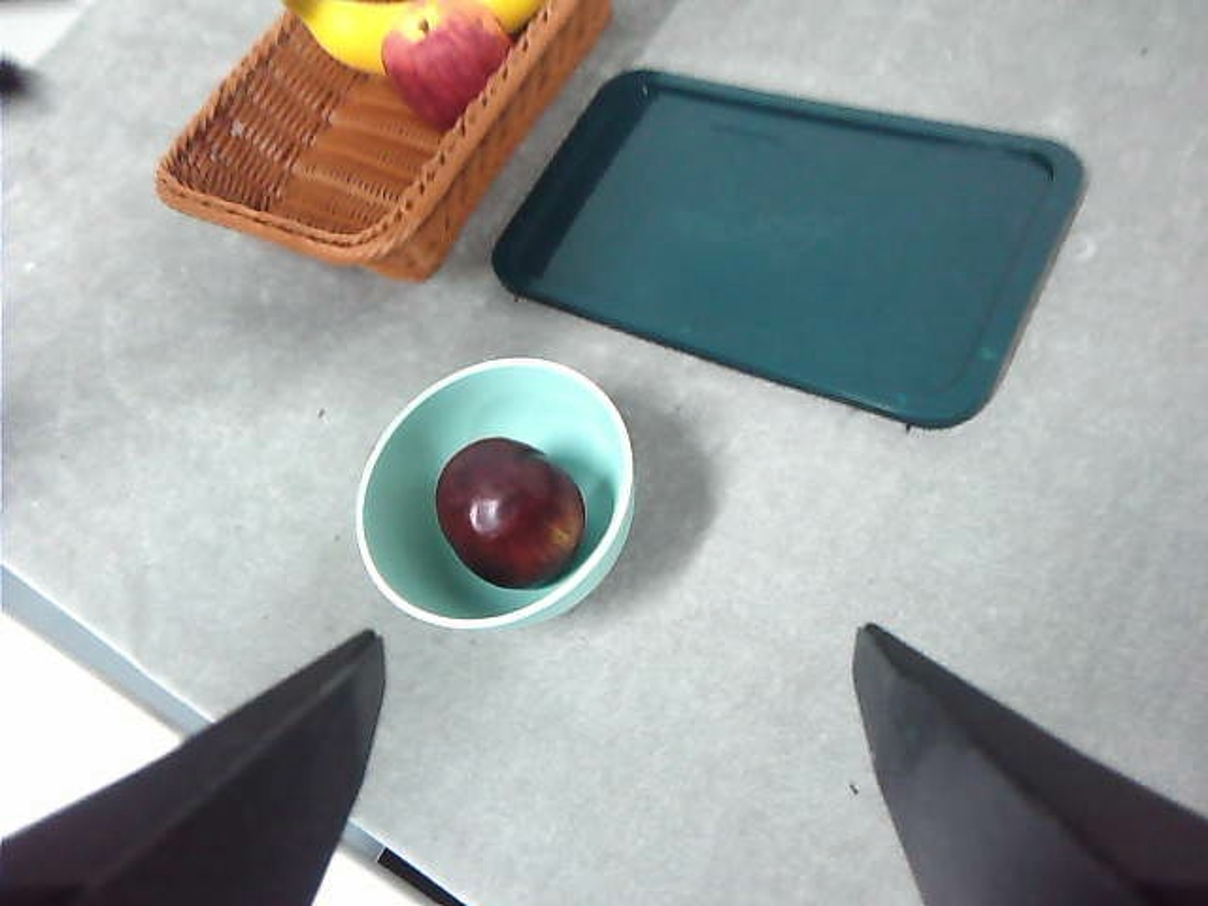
Range to the bowl at column 406, row 455, in cm?
39 cm.
Tell me how far into the scene the dark green tray at column 793, row 234 sits, measured from the camera. (Unit: cm)
43 cm.
What's the spatial distance between the dark green tray at column 793, row 234 and the bowl at column 406, row 455, in cm?
22 cm.
How long is the dark green tray at column 793, row 234 please, in cm?
27 cm.
